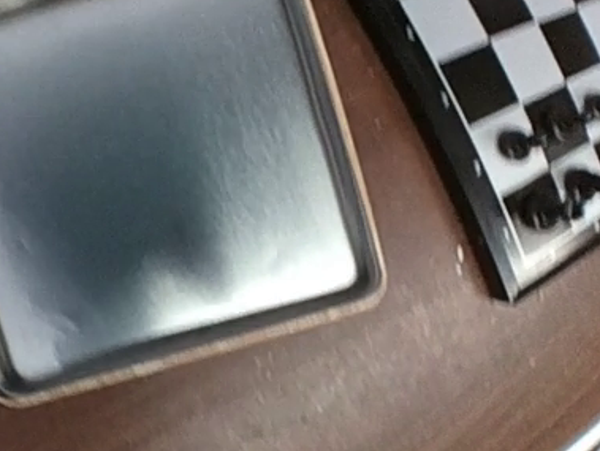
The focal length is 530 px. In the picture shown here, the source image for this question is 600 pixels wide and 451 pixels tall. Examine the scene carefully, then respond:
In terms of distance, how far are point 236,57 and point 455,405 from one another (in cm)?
18.3

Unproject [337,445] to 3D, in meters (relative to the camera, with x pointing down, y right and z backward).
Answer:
(0.096, 0.018, -0.221)

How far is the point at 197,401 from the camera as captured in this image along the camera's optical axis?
20.8 cm

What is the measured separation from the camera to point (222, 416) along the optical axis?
210 mm

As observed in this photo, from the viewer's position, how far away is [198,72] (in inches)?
8.27

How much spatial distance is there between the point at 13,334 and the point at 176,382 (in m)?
0.071

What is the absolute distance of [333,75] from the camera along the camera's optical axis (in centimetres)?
21.2

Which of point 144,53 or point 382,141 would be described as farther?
point 382,141

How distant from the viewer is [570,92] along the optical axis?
0.756ft

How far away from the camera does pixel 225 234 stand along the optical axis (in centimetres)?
21.1

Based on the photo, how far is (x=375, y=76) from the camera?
22.7cm

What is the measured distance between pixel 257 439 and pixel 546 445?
0.156m

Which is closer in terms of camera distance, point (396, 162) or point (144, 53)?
point (144, 53)

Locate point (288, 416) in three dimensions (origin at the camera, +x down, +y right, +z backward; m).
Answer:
(0.081, -0.004, -0.216)

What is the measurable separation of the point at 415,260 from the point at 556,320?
0.087 metres

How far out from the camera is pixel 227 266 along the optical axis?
210 mm

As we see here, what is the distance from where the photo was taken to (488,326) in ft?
0.776

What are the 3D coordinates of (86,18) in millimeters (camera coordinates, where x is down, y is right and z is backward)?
(-89, -87, -201)

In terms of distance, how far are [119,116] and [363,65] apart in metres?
0.105

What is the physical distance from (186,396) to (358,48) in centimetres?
16.6

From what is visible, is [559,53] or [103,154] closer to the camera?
[103,154]
